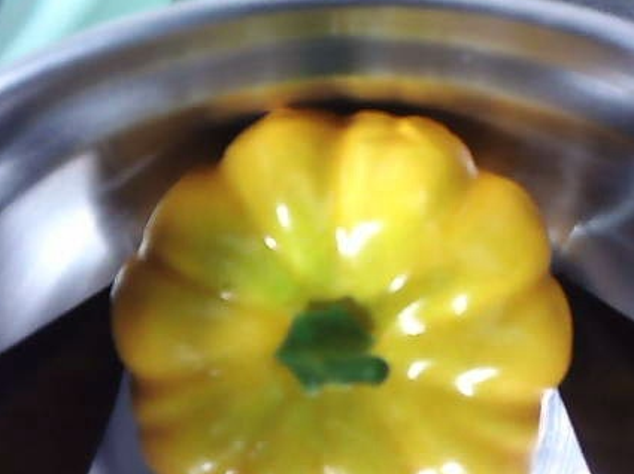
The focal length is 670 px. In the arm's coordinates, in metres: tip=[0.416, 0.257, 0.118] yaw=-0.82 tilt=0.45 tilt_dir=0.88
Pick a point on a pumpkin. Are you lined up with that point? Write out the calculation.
Pumpkin: at (342, 307)
Going straight down, the gripper lands at: (340, 302)
Offset right in the picture ≈ 0.001 m
Offset up in the picture ≈ 0.001 m
Picture right, in the arm's axes = (cos(yaw), sin(yaw)) = (cos(-0.82), sin(-0.82)) = (0.682, -0.731)
Picture up, in the arm's axes = (-sin(yaw), cos(yaw)) = (0.731, 0.682)
Move = offset right × picture right + offset up × picture up = 0.001 × (0.682, -0.731) + 0.001 × (0.731, 0.682) = (0.001, 0.000) m
New position = tip + move = (0.416, 0.257) + (0.001, 0.000) = (0.417, 0.257) m
Length of the move = √(0.001² + 0.000²) = 0.001 m
Lined up (within 0.02 m)? 0.001 < 0.02, so yes
